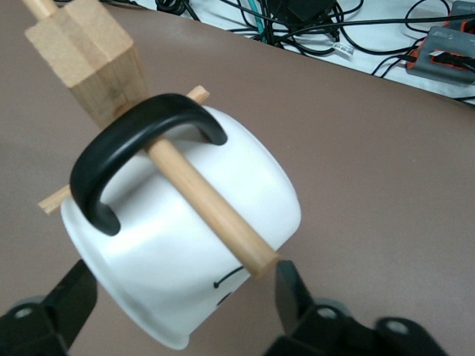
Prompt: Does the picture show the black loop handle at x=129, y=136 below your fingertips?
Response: no

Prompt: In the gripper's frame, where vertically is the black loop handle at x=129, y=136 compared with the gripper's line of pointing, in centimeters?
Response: 7.3 centimeters up

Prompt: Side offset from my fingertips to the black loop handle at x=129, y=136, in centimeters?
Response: 1.6 centimeters to the left

